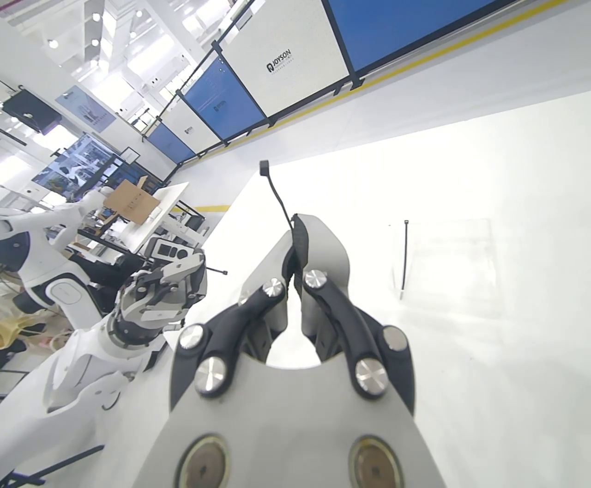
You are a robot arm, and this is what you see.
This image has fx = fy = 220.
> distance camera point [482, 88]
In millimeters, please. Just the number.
1245
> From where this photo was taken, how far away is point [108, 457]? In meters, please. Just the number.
1.336
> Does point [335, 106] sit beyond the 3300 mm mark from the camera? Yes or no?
No.
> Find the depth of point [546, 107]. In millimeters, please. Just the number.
278
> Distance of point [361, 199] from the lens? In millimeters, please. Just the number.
386
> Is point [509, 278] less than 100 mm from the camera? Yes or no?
No.
